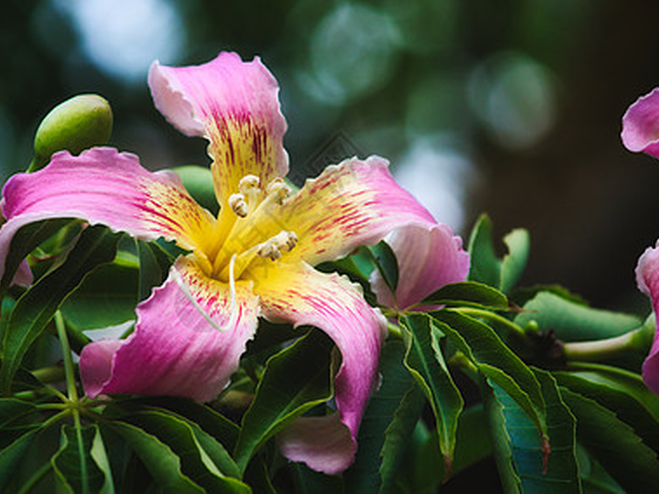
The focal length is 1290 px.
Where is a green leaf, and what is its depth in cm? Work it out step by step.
Location: (53, 294)
Endpoints: (0, 376), (106, 228)
Size in the image = sqrt((106 - 0)^2 + (376 - 228)^2) = 182 px
Physical size ≈ 4.9 cm
Distance = focal length * physical size / size in the image = 1290 * 4.9 / 182 = 34.7 cm
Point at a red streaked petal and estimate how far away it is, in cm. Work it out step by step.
Location: (176, 341)
Endpoints: (86, 392), (256, 298)
Size in the image = sqrt((256 - 86)^2 + (392 - 298)^2) = 194 px
Physical size ≈ 5.0 cm
Distance = focal length * physical size / size in the image = 1290 * 5.0 / 194 = 33.2 cm
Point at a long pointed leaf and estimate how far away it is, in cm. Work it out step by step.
Location: (433, 380)
Endpoints: (412, 315), (449, 468)
Size in the image = sqrt((449 - 412)^2 + (468 - 315)^2) = 157 px
Physical size ≈ 4.2 cm
Distance = focal length * physical size / size in the image = 1290 * 4.2 / 157 = 34.5 cm
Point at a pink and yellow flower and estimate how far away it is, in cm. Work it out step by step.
Location: (230, 249)
Endpoints: (108, 148), (369, 392)
Size in the image = sqrt((369 - 108)^2 + (392 - 148)^2) = 357 px
Physical size ≈ 10.1 cm
Distance = focal length * physical size / size in the image = 1290 * 10.1 / 357 = 36.5 cm
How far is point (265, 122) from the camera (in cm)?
39.2
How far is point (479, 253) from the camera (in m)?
0.455
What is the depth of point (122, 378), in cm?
32.3
